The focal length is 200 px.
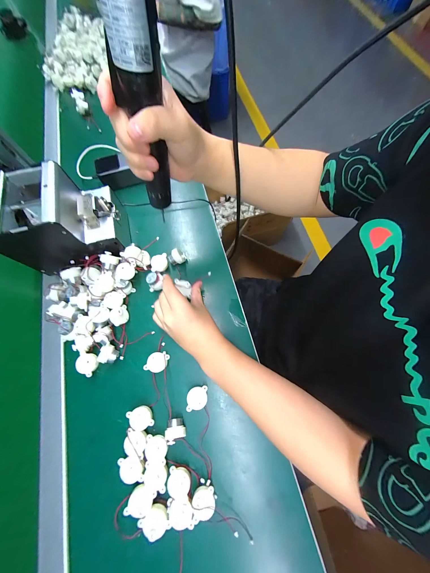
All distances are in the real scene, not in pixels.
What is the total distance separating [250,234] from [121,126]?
87.2cm

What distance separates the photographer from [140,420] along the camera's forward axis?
1.028ft

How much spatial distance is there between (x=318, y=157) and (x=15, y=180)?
19.78 inches

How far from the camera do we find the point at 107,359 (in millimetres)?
345

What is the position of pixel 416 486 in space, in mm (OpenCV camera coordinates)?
(186, 185, 183)

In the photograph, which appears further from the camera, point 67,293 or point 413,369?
point 67,293

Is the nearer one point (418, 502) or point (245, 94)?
point (418, 502)

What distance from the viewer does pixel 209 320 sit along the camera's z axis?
32.4 cm

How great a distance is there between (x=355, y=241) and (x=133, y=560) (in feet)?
2.076

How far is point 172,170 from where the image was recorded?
269 millimetres

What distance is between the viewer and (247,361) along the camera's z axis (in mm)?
313

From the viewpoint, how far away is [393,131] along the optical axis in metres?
0.238

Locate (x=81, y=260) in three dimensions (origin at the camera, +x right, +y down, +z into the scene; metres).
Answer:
(-0.257, -0.050, 0.380)

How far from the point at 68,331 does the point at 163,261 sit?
21.1cm

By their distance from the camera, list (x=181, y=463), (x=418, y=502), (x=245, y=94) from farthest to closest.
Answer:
(x=245, y=94) > (x=181, y=463) > (x=418, y=502)

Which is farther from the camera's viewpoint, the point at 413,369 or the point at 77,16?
the point at 77,16

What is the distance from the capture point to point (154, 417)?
33.0 cm

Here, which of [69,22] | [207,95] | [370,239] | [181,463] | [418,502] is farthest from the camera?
[207,95]

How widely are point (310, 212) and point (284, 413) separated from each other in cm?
33.4

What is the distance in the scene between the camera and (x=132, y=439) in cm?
29.9

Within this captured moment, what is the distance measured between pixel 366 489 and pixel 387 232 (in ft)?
0.961

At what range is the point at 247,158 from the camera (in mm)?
294

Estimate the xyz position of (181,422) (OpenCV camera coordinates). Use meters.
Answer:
(-0.054, 0.219, 0.318)
